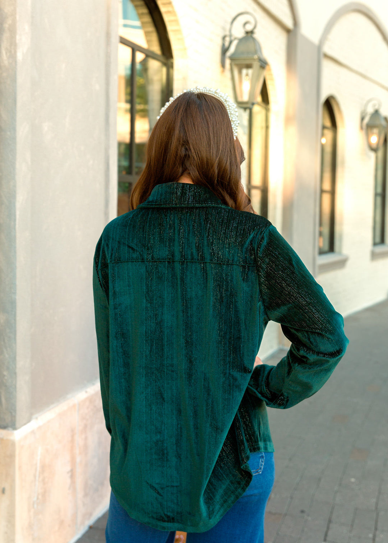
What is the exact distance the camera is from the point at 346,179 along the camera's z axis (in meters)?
9.38

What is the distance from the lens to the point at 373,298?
35.9ft

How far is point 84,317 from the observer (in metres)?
2.95

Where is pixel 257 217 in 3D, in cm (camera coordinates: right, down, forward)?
(15, -13, 137)

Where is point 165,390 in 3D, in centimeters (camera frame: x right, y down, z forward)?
(-7, 29, 142)

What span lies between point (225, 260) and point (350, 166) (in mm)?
8677

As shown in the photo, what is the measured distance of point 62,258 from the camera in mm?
2723

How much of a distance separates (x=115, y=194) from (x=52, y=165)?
62cm

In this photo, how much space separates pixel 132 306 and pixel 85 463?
1758mm

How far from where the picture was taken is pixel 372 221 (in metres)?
10.7

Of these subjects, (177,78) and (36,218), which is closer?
(36,218)

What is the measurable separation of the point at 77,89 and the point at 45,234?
74 centimetres

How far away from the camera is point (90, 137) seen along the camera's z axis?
2.91 m

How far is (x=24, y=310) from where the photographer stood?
7.97 feet

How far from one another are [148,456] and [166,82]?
3847 millimetres

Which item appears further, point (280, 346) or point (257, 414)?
point (280, 346)

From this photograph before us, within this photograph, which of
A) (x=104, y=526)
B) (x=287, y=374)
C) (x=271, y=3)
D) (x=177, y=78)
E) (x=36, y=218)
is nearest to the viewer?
(x=287, y=374)

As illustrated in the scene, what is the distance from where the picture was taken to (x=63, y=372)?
2785 millimetres

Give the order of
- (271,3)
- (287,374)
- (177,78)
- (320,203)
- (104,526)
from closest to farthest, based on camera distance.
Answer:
(287,374) < (104,526) < (177,78) < (271,3) < (320,203)

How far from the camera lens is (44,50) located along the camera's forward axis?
8.16 ft

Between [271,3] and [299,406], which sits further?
[271,3]

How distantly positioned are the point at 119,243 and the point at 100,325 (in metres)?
0.26

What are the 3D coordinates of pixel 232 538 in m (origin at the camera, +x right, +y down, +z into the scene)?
(0.10, 0.67, 1.46)
